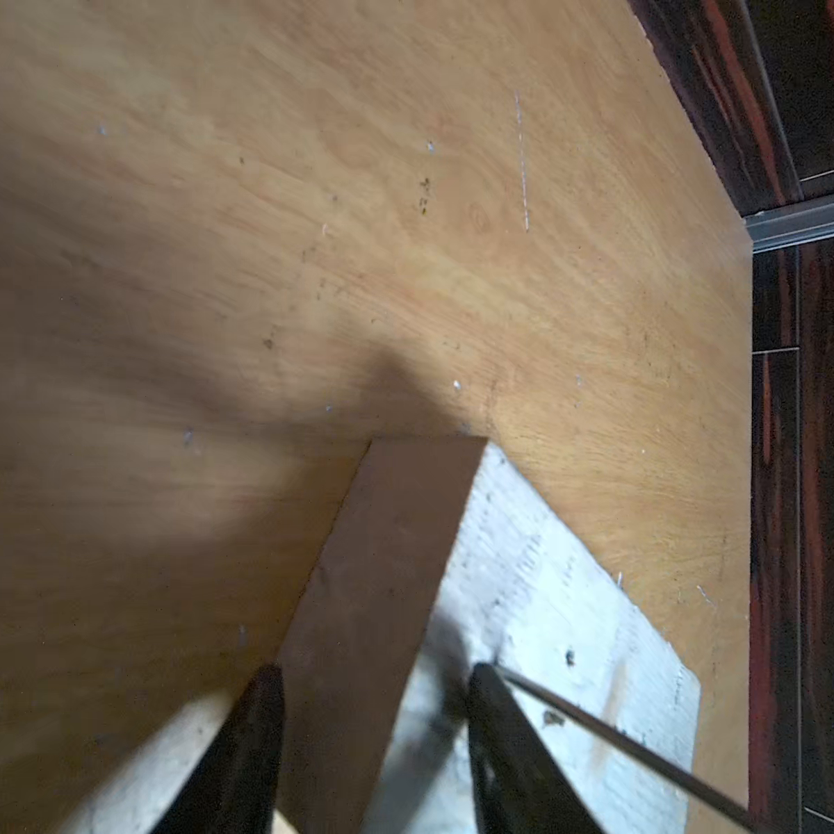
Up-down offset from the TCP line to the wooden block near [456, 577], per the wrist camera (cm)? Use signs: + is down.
-2.1
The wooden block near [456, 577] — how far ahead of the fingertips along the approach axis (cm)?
0.7
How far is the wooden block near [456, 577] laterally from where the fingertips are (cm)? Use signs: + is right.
1.8
